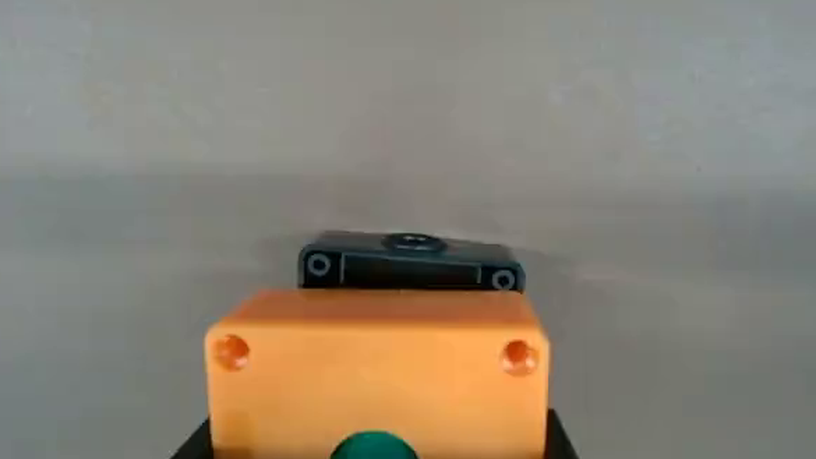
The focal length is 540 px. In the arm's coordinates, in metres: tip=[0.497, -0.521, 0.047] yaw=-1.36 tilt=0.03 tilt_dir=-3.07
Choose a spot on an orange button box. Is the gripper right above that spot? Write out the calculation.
Orange button box: at (373, 377)
Where the gripper would land: (388, 421)
Error right in the image ~ -0.001 m
Error up in the image ~ 0.027 m
Image right, in the arm's axes = (cos(yaw), sin(yaw)) = (cos(-1.36), sin(-1.36)) = (0.209, -0.978)
Image up, in the arm's axes = (-sin(yaw), cos(yaw)) = (0.978, 0.209)
Move = error right * image right + error up * image up = -0.001 * (0.209, -0.978) + 0.027 * (0.978, 0.209) = (0.026, 0.007) m
New position = tip + move = (0.497, -0.521) + (0.026, 0.007) = (0.523, -0.514) m
Distance to move = sqrt(0.026**2 + 0.007**2) = 0.027 m
Lined up (within 0.02 m)? 0.027 >= 0.02, so no
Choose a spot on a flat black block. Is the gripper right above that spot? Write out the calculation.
Flat black block: at (413, 262)
Where the gripper would land: (388, 421)
Error right in the image ~ 0.007 m
Error up in the image ~ 0.043 m
Image right, in the arm's axes = (cos(yaw), sin(yaw)) = (cos(-1.36), sin(-1.36)) = (0.209, -0.978)
Image up, in the arm's axes = (-sin(yaw), cos(yaw)) = (0.978, 0.209)
Move = error right * image right + error up * image up = 0.007 * (0.209, -0.978) + 0.043 * (0.978, 0.209) = (0.044, 0.002) m
New position = tip + move = (0.497, -0.521) + (0.044, 0.002) = (0.541, -0.519) m
Distance to move = sqrt(0.044**2 + 0.002**2) = 0.044 m
Lined up (within 0.02 m)? 0.044 >= 0.02, so no
